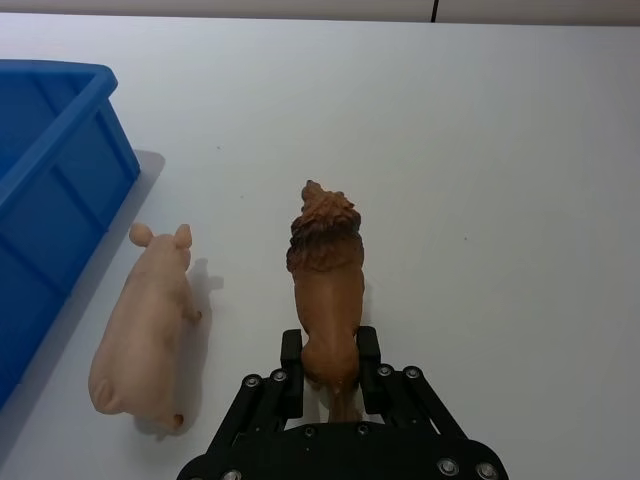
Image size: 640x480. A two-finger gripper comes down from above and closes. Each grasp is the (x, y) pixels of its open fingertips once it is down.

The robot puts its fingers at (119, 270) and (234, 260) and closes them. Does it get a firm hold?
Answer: Yes

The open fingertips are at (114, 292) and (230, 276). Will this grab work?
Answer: Yes

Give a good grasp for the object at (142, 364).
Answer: [[78, 345], [243, 311]]

